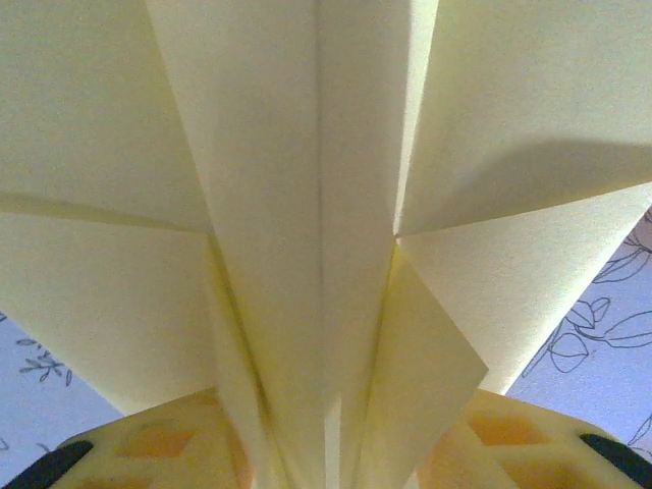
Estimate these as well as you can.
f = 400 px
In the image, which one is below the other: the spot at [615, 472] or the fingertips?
the spot at [615, 472]
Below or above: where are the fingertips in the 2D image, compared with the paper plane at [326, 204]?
below
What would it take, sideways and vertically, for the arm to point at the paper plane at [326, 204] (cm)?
left by 0.2 cm, up by 5.0 cm
